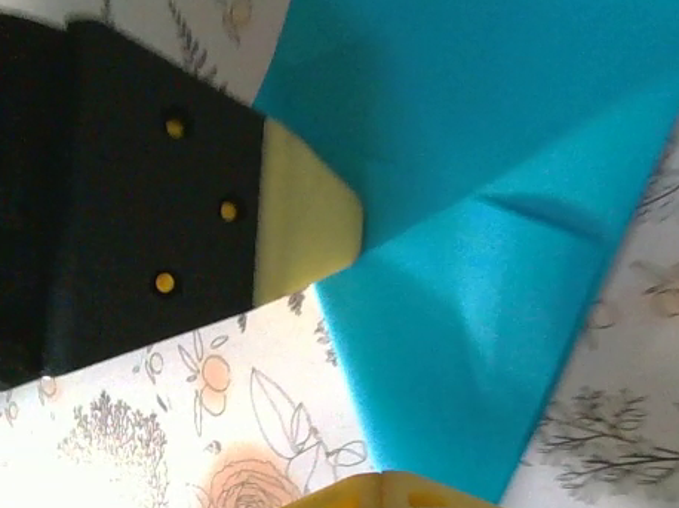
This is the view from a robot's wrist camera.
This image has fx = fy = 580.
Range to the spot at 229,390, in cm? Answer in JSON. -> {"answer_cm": 16.5}
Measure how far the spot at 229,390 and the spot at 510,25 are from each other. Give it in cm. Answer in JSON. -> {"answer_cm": 11.8}
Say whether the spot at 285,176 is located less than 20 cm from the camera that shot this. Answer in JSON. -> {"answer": true}
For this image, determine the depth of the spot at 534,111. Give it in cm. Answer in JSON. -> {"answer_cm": 11.8}
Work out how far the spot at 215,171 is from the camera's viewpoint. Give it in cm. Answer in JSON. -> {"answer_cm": 10.4}
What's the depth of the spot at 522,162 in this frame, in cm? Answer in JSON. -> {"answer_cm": 11.9}
